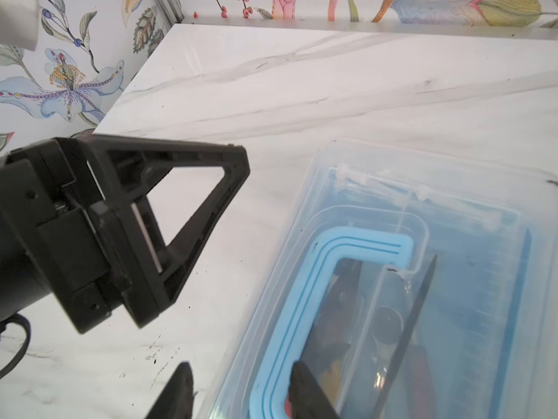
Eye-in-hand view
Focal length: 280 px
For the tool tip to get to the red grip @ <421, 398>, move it 15 cm to the right, 13 cm down and 8 cm forward.
